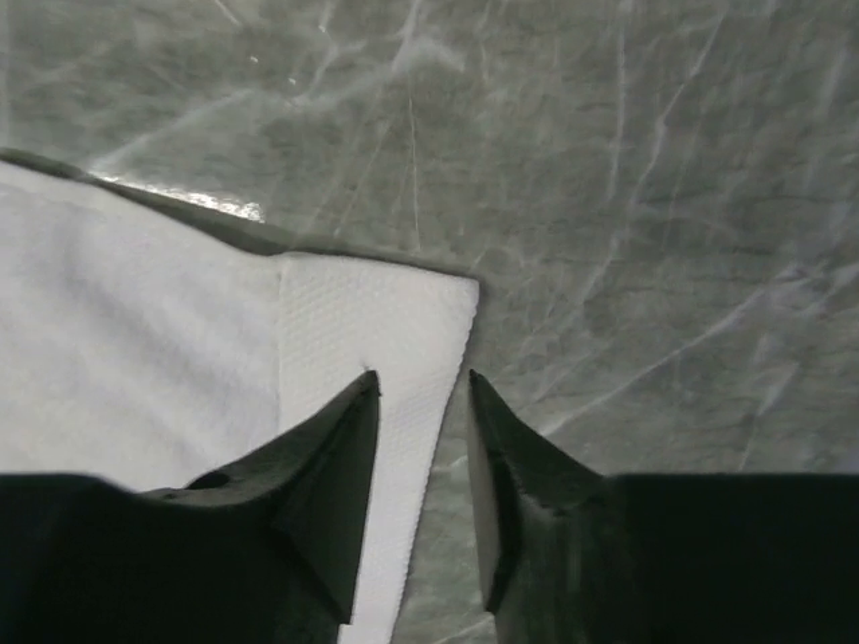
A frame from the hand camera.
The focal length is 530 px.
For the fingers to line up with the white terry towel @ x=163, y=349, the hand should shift 11.6 centimetres to the left.
